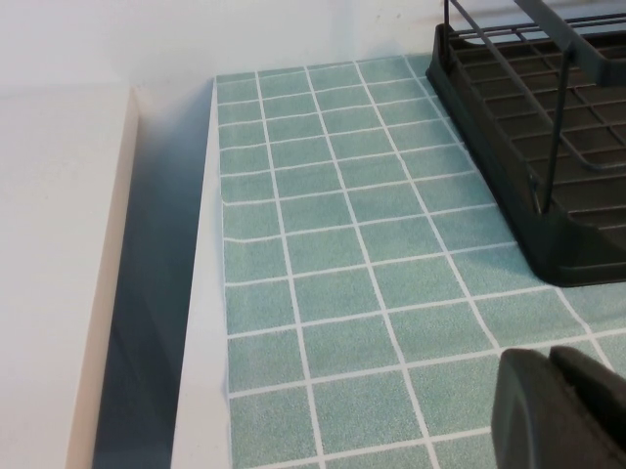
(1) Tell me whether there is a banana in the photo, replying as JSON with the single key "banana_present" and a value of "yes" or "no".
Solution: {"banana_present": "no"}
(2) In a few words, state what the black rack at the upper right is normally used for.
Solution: Holding or draining items
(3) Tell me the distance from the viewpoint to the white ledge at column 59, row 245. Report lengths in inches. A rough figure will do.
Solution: 17in
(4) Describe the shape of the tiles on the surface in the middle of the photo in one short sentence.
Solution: The tiles are four-sided and roughly rectangular, laid out in a grid.
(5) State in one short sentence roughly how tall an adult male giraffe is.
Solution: An adult male giraffe is roughly 5 to 5.5 metres tall.
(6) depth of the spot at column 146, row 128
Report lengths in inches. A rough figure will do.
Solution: 25in
